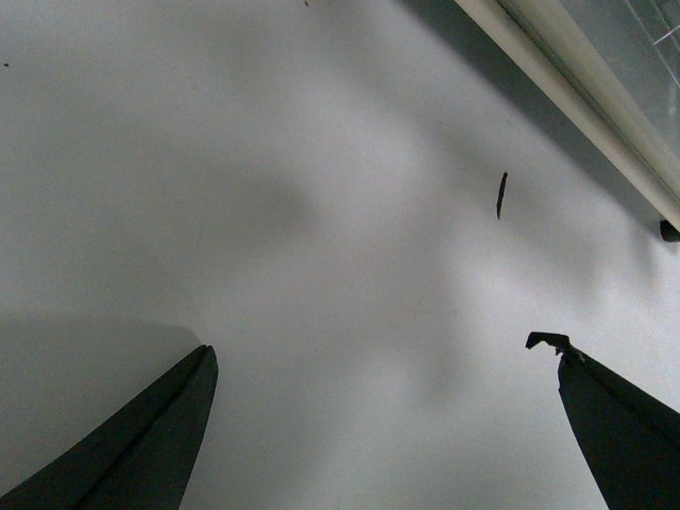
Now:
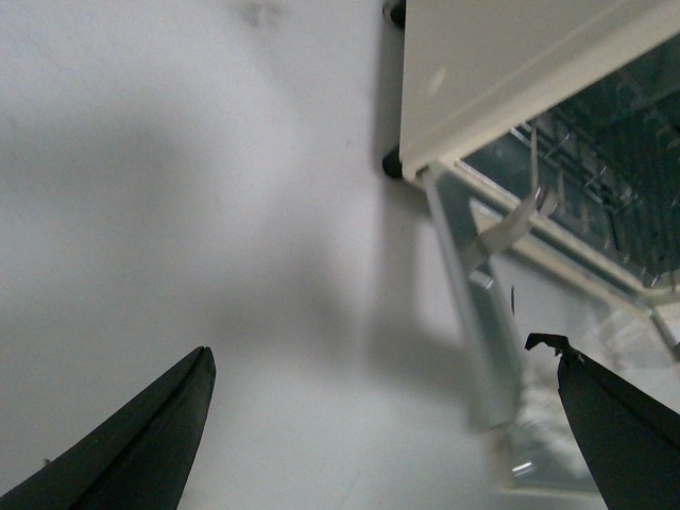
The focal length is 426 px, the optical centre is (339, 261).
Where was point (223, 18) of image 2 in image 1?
out of view
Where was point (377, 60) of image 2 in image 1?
out of view
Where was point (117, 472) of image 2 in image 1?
on the gripper
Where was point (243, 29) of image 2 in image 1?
out of view
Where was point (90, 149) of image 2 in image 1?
out of view
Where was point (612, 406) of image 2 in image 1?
on the gripper
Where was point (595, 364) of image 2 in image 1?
on the gripper
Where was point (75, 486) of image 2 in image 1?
on the gripper
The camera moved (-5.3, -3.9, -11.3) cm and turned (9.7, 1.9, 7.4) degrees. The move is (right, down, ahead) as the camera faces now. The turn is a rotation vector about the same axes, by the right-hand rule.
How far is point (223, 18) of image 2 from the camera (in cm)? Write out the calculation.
Same point in image 1: out of view, so can't triangulate
Depth by eye ≈ 22.2 cm
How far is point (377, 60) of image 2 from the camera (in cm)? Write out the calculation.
Same point in image 1: out of view, so can't triangulate
Depth by eye ≈ 28.9 cm
